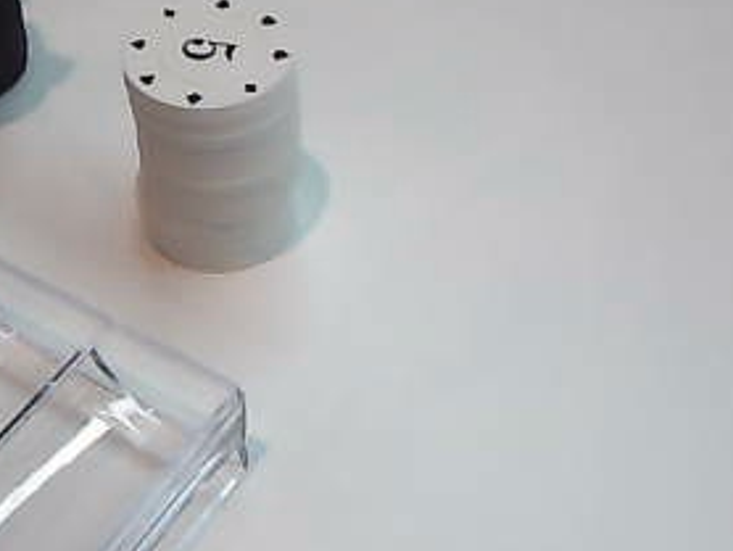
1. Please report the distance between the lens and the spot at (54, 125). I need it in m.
approximately 0.33 m
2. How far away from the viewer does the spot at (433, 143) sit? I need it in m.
approximately 0.33 m
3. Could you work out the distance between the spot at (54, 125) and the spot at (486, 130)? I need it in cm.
approximately 12 cm
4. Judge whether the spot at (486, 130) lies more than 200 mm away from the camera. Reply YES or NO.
YES
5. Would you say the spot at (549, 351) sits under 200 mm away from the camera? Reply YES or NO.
NO
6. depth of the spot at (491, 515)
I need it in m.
approximately 0.25 m
